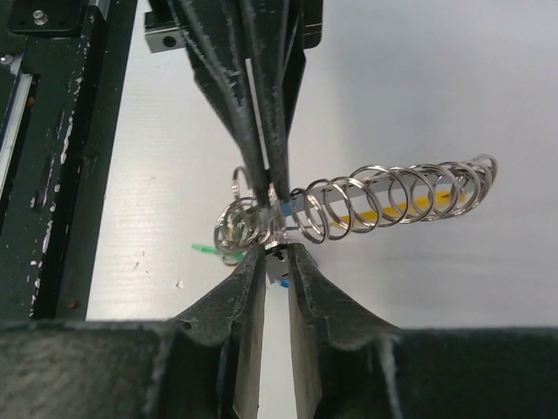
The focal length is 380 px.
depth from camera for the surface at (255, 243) 14.5cm
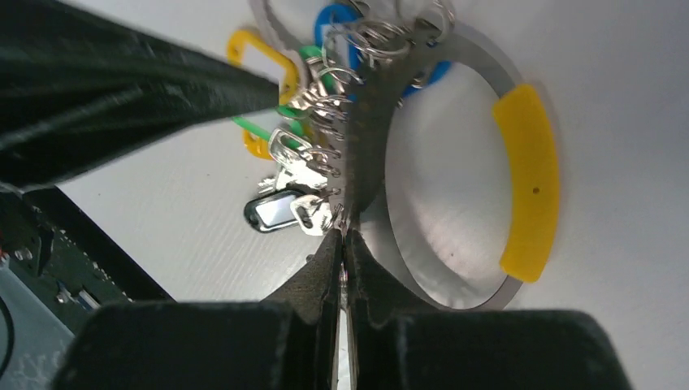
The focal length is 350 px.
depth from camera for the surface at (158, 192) 23.7cm
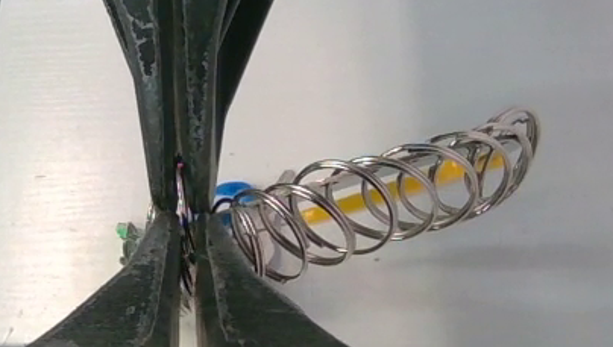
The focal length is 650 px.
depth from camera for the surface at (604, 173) 30.0cm
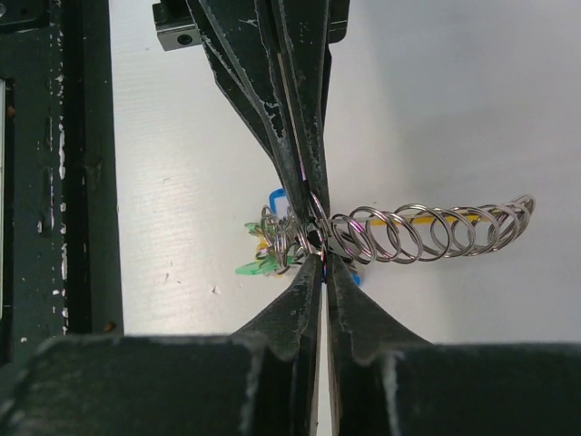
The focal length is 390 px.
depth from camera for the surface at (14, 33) 35.8cm
